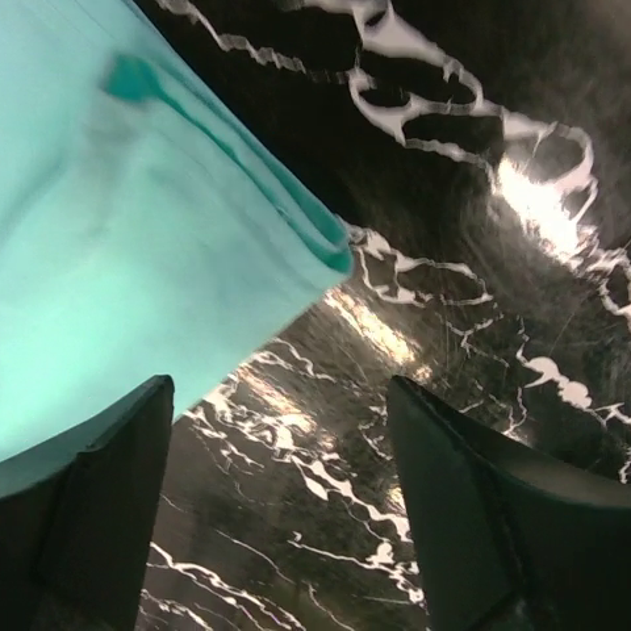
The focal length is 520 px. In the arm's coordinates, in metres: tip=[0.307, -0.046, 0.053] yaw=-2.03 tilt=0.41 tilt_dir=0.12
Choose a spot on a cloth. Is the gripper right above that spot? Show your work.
Cloth: pixel (79, 230)
Where the gripper would land: (309, 312)
Gap right in the image ≈ -0.084 m
Gap up in the image ≈ 0.028 m
Image right, in the arm's axes = (cos(yaw), sin(yaw)) = (cos(-2.03), sin(-2.03)) = (-0.443, -0.896)
Image up, in the arm's axes = (-sin(yaw), cos(yaw)) = (0.896, -0.443)
Move = gap right * image right + gap up * image up = -0.084 * (-0.443, -0.896) + 0.028 * (0.896, -0.443) = (0.062, 0.063) m
Target = tip + move = (0.307, -0.046) + (0.062, 0.063) = (0.369, 0.017) m
Length of the move = sqrt(0.062^2 + 0.063^2) = 0.088 m
Lined up (within 0.02 m)? 0.088 >= 0.02, so no
